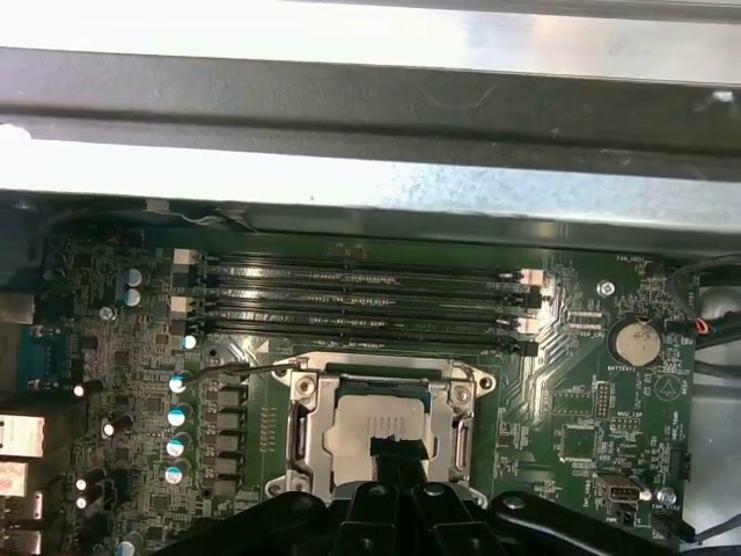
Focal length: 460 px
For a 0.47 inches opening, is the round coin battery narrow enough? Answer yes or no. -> no
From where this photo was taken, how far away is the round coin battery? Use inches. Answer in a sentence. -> It's roughly 8.1 inches from the lens.
